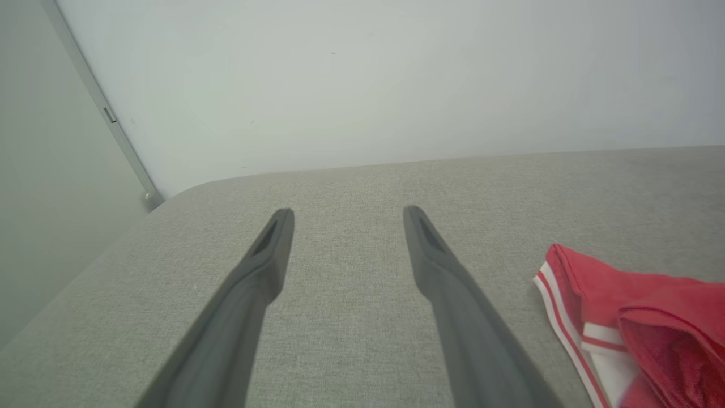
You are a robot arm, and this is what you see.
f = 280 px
Query: What's the 3D distance the garment at (623, 306) to the point at (284, 115), in inches? Format: JSON
Result: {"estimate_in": 24}
Query: For this image, is the garment at (623, 306) less than 10 in away from the camera? Format: JSON
Result: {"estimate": true}
Query: What depth does the camera see the point at (123, 62) at, in inches? Format: JSON
Result: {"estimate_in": 23}
Query: Need the farther of the point at (444, 302) and the point at (125, 158) from the camera. Format: JSON
Result: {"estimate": "point at (125, 158)"}
